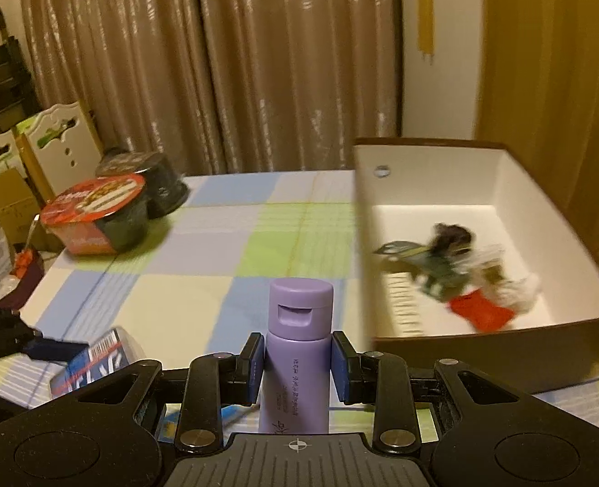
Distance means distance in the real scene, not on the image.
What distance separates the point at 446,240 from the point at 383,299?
140mm

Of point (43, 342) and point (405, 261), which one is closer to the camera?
point (43, 342)

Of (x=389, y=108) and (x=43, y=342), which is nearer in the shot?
(x=43, y=342)

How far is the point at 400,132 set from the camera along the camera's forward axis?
4.603ft

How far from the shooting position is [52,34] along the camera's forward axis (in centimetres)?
117.1

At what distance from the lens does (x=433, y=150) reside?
18.21 inches

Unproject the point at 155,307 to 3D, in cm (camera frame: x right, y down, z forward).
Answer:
(-18.5, 8.1, 40.4)

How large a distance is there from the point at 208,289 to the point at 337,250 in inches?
7.06

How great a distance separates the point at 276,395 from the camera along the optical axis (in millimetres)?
126

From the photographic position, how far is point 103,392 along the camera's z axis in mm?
67

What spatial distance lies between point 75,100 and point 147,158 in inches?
55.84

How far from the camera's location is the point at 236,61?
52.23 inches

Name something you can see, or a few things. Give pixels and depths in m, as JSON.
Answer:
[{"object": "curtains", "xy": [253, 57], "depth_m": 1.280}, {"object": "box", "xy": [503, 353], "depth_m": 0.208}, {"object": "red-lidded bowl", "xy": [98, 216], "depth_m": 0.424}]

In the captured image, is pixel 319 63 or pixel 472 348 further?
pixel 319 63

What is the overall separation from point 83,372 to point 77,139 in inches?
47.18

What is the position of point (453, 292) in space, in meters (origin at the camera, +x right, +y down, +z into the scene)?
(0.182, 0.056, 0.371)

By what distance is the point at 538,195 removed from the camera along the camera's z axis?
0.357 metres

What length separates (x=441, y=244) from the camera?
0.413m
